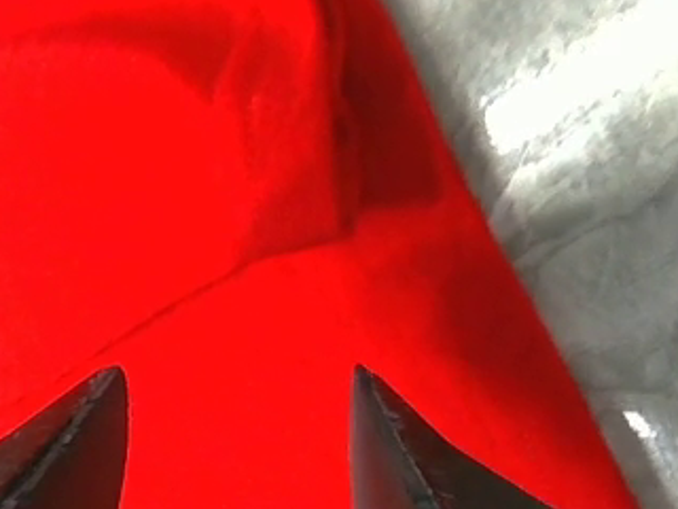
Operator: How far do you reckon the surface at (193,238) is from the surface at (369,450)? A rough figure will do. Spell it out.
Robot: Three inches.
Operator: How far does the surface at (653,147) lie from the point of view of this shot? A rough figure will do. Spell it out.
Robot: Five inches.
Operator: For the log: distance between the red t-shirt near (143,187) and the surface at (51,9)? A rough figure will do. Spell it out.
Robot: Two inches.
